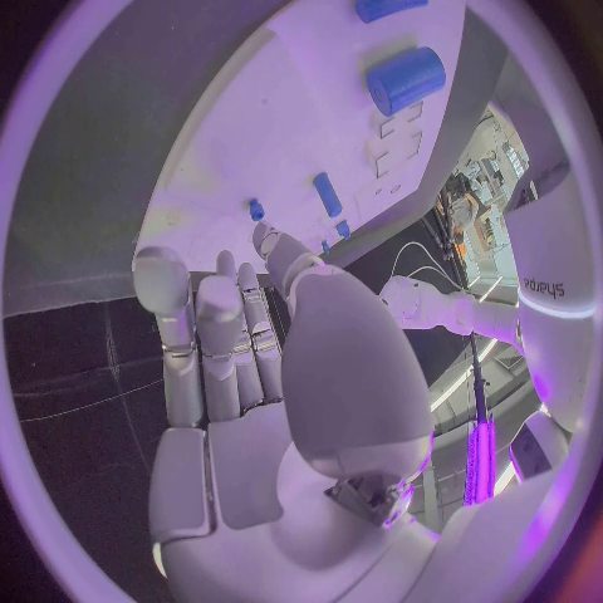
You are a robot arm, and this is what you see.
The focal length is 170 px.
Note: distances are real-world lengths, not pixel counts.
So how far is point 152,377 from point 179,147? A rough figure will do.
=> 71 cm
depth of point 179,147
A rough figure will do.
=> 8 cm
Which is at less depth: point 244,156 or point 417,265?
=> point 244,156
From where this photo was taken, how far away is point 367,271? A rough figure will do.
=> 76 cm
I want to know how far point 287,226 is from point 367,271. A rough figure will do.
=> 63 cm
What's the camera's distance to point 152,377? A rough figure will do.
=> 49 cm
